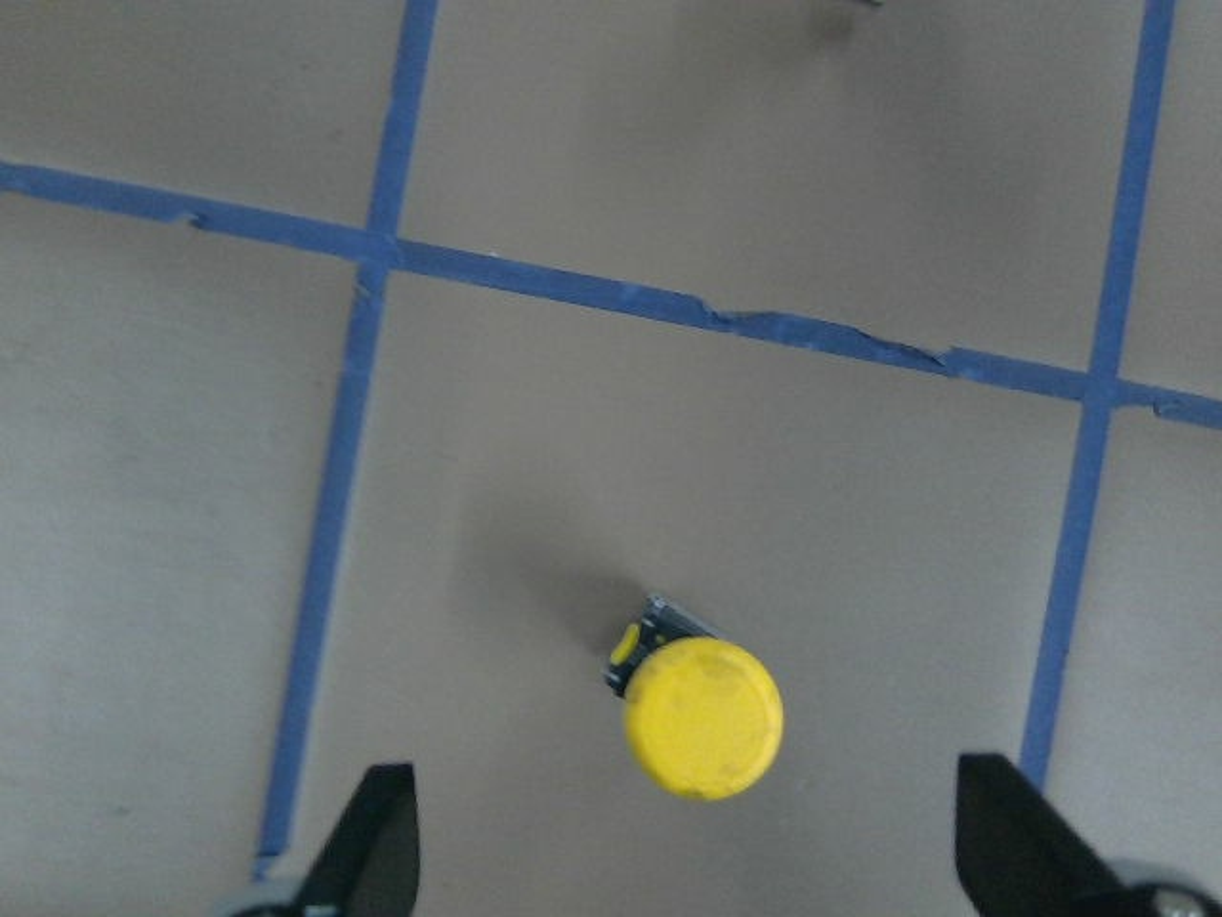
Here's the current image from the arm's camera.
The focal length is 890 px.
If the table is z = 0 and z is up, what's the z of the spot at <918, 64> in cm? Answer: roughly 0.0 centimeters
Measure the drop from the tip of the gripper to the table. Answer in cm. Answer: roughly 12.8 centimeters
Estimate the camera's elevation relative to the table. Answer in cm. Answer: roughly 28.7 centimeters
